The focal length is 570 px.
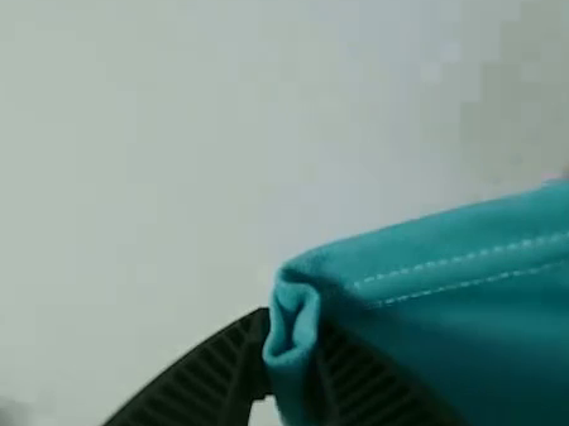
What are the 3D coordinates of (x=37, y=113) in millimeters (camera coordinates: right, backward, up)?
(-146, -350, 59)

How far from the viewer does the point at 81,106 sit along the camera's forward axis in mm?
345

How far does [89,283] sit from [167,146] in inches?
4.11

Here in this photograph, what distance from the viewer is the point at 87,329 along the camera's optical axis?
1.238ft

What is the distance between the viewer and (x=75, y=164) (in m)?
0.354

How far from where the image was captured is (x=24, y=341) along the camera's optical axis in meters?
0.390

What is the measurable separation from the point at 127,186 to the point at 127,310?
0.080m

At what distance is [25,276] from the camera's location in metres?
0.378

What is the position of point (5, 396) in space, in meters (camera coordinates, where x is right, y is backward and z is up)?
(-0.191, -0.402, -0.126)

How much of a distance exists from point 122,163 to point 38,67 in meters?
0.071

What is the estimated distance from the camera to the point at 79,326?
0.378 meters

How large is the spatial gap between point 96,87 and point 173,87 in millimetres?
46

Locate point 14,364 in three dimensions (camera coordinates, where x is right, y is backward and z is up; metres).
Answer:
(-0.181, -0.395, -0.102)

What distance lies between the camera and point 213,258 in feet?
1.147

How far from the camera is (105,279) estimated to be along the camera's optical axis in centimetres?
36.7

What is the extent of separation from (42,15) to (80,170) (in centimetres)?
8.9

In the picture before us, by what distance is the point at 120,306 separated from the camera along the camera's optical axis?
1.209 ft

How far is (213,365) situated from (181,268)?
0.248m
